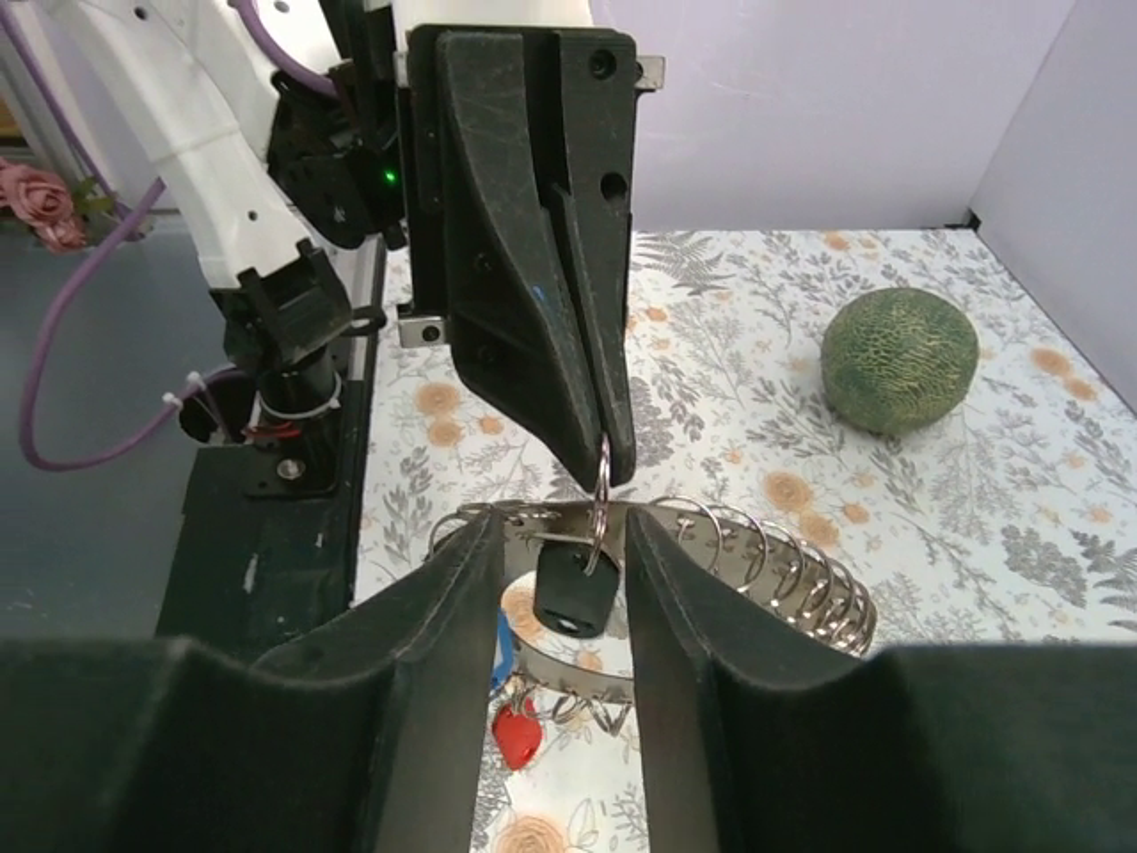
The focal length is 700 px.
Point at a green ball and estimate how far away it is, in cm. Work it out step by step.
Pixel: (898, 347)
Opposite edges: (899, 288), (899, 434)
Span in the image = 434 − 288 = 146 px
True span ≈ 11.7 cm
Depth = focal length × true span ÷ span in the image = 700 × 11.7 ÷ 146 = 56.1 cm
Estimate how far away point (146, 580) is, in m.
0.477
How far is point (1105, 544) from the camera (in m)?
0.549
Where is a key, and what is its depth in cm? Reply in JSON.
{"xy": [574, 603], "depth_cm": 17.8}
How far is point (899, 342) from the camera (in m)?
0.529
